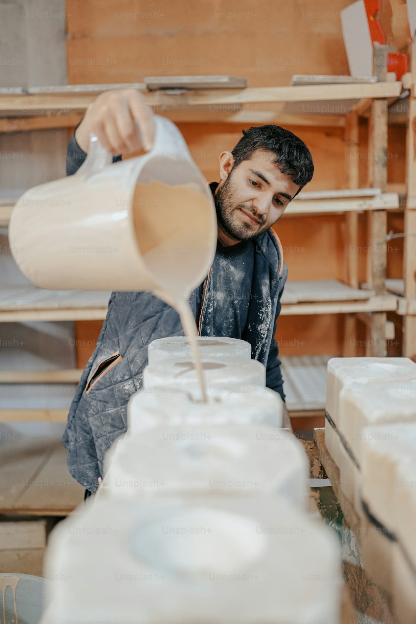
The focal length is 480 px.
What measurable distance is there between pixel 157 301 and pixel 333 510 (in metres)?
0.64

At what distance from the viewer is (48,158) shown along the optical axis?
2.26 metres

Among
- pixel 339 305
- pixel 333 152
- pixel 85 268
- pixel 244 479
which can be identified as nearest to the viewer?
pixel 244 479

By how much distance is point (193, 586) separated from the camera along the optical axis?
0.34 meters

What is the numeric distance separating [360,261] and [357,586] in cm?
182

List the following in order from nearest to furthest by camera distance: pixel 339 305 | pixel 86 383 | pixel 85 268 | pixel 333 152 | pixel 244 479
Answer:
pixel 244 479 → pixel 85 268 → pixel 86 383 → pixel 339 305 → pixel 333 152

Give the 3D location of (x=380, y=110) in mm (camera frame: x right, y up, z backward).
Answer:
(646, 754, -1792)

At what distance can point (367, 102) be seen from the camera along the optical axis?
1.91 metres

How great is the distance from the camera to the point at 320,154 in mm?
2270

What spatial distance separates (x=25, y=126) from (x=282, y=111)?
1.18 meters

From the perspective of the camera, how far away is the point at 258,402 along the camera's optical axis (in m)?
0.62

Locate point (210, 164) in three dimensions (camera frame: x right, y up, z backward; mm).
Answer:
(13, 689, -2234)

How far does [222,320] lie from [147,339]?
0.24 m

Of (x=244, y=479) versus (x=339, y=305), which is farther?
(x=339, y=305)

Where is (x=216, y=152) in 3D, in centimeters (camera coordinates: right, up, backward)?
(4, 74, -223)

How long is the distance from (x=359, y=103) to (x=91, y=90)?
3.54ft

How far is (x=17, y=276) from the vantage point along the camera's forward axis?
2.34 meters

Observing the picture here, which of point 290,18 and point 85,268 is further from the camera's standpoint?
point 290,18

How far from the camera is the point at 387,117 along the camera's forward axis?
1.88m

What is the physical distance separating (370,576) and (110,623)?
1.55 ft

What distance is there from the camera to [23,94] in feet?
5.72

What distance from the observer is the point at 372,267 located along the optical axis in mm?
1914
